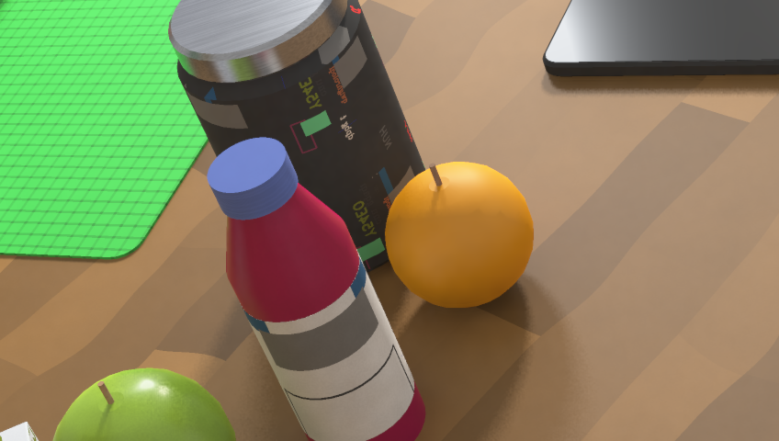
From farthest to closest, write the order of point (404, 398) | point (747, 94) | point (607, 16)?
point (607, 16) → point (747, 94) → point (404, 398)

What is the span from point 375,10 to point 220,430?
0.328m

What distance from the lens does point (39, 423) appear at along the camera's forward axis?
2.981 ft

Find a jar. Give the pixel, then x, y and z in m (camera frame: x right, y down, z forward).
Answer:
[302,100], at (-0.035, -0.048, 0.850)

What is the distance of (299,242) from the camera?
76.2cm

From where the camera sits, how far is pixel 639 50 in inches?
37.72

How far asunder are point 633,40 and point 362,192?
163mm

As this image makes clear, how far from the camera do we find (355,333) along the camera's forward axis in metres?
0.787

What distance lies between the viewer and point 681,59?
0.944m

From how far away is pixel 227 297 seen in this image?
93.2 centimetres

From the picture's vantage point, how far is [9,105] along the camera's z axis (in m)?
1.108

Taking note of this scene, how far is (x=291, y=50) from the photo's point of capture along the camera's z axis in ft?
2.756

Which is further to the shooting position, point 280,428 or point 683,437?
point 280,428

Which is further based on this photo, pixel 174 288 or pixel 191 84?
pixel 174 288

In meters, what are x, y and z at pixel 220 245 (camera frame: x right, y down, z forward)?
(-0.077, 0.011, 0.962)

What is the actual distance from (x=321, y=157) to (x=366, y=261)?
5.9 cm

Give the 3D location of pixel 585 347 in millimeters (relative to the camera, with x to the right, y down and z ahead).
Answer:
(77, 50, 837)

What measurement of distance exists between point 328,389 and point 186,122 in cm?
28.2
